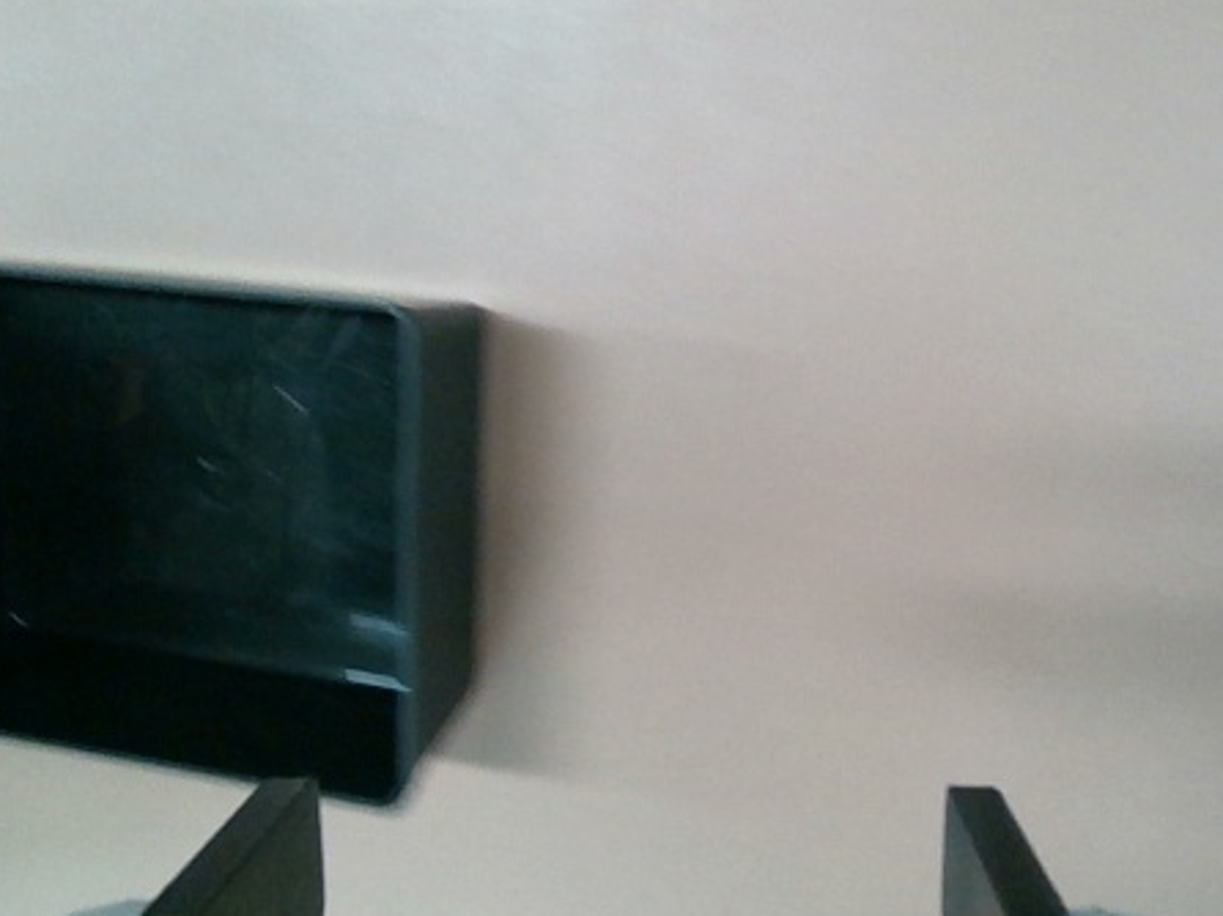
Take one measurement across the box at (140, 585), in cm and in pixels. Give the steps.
Physical size ~ 24.2 cm
Endpoints: (127, 752), (165, 284)
Apparent size = sqrt((165 - 127)**2 + (752 - 284)**2) = 470 px
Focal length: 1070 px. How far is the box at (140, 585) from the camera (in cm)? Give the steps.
Distance from the camera = focal length * physical size / apparent size = 1070 * 24.2 / 470 = 55.1 cm
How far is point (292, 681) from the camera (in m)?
0.59
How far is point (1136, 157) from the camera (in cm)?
47.6
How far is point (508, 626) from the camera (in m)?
0.58
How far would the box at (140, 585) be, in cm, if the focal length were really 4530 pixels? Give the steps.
Distance from the camera = focal length * physical size / apparent size = 4530 * 24.2 / 470 = 233.2 cm
